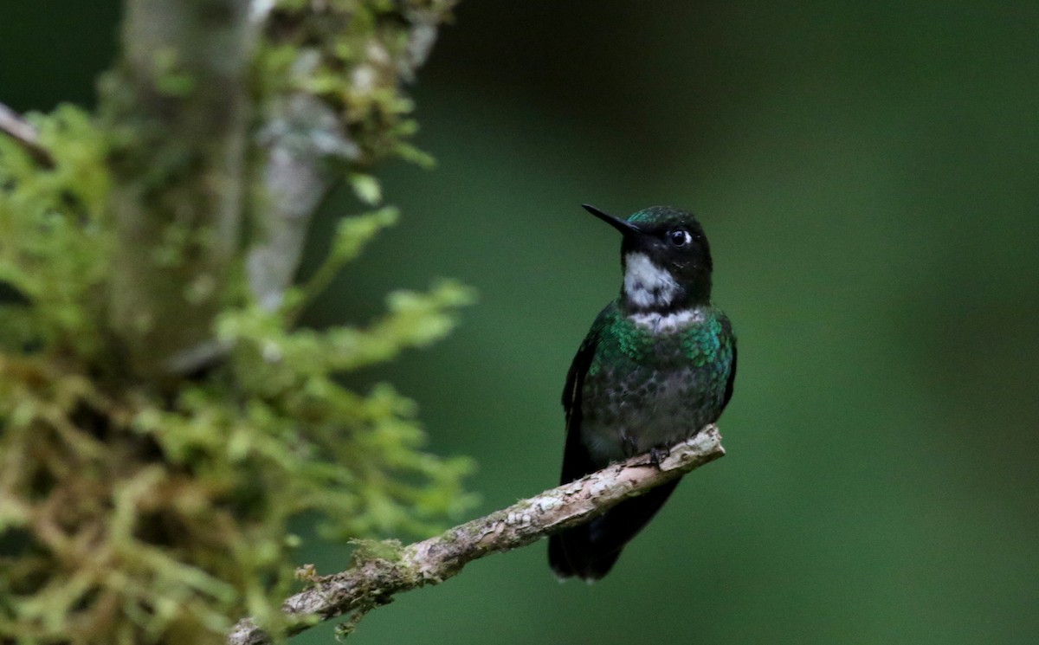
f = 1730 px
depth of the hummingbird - 393 mm
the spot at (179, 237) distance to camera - 236 mm
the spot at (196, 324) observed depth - 242 mm
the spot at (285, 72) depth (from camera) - 251 mm
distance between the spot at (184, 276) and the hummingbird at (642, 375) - 173 mm
